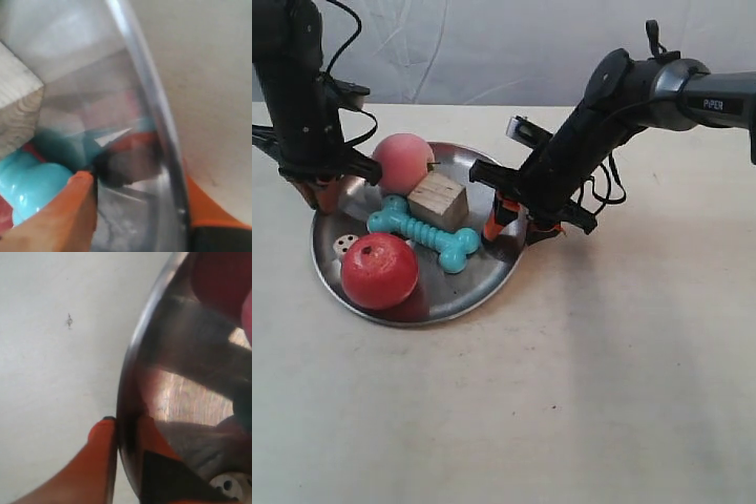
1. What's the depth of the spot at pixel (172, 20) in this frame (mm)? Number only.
96
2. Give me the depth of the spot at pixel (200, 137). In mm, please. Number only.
107
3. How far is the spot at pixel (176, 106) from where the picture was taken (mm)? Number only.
109
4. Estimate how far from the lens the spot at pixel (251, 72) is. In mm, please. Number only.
87
